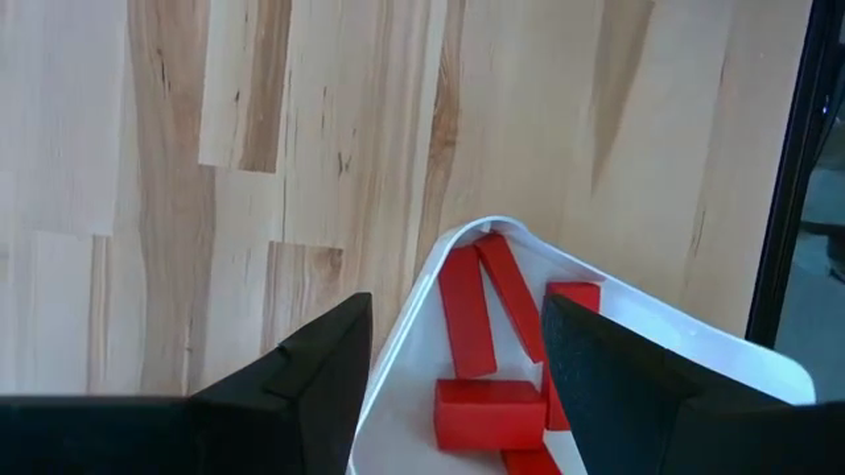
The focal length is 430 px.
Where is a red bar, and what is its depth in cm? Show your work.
Position in the image: (489, 411)
Opposite edges: (435, 415), (544, 415)
Apparent size = 544 - 435 = 109 px
Actual size ≈ 6.4 cm
Distance from the camera = focal length * actual size / apparent size = 430 * 6.4 / 109 = 25.2 cm
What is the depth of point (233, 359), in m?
0.261
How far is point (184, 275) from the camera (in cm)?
25.3
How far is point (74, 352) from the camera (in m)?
0.252
